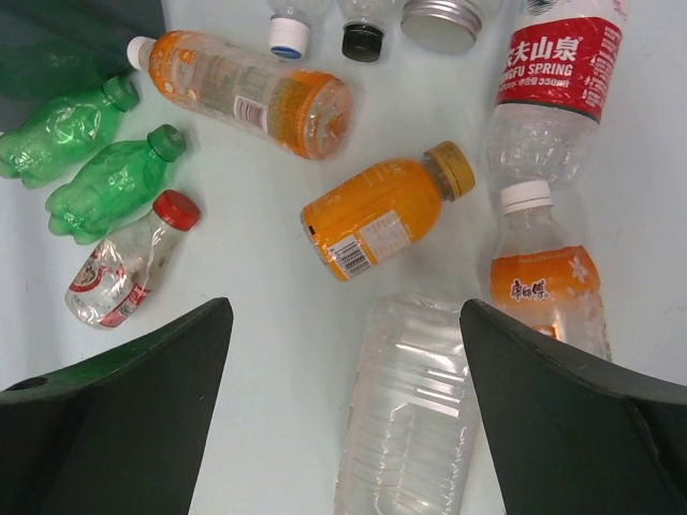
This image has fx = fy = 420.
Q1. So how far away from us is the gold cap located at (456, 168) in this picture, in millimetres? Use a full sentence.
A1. The gold cap located at (456, 168) appears at a camera distance of 280 mm.

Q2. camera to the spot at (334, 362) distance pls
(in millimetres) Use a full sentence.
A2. The distance between the lens and the spot at (334, 362) is 357 mm.

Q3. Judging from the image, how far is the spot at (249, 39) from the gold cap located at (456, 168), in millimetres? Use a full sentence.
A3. In the real scene, the spot at (249, 39) and the gold cap located at (456, 168) are separated by 240 mm, point to point.

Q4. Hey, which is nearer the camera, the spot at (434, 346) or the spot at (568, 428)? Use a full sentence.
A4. In this photo, of the spot at (434, 346) and the spot at (568, 428), the one closer to the camera is the spot at (568, 428).

